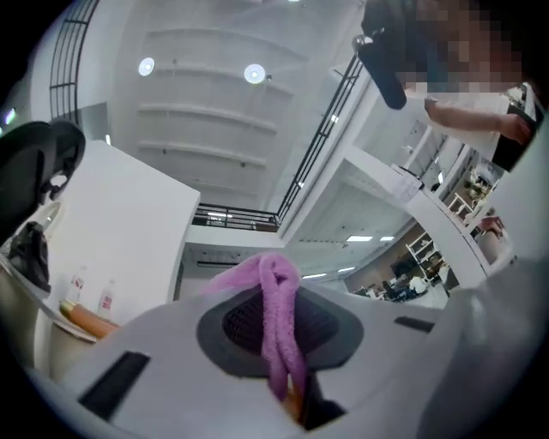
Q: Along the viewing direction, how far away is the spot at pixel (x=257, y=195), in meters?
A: The range from the camera to the spot at pixel (x=257, y=195) is 5.527 m.
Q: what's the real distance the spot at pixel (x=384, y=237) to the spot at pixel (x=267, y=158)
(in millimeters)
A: The direct distance between the spot at pixel (x=384, y=237) and the spot at pixel (x=267, y=158) works out to 5483 mm.
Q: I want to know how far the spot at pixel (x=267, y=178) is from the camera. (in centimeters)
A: The z-distance from the camera to the spot at pixel (x=267, y=178) is 480.5 cm.
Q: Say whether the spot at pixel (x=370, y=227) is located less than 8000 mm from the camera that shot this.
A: Yes.
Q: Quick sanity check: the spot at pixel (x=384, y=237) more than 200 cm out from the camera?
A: Yes.
